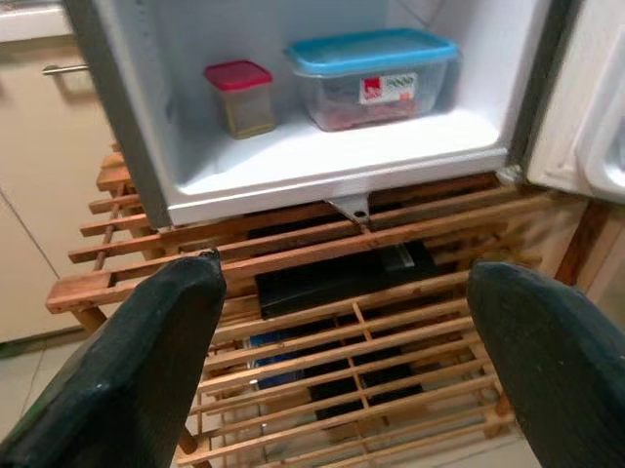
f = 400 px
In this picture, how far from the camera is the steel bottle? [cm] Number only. no steel bottle in view
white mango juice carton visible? no
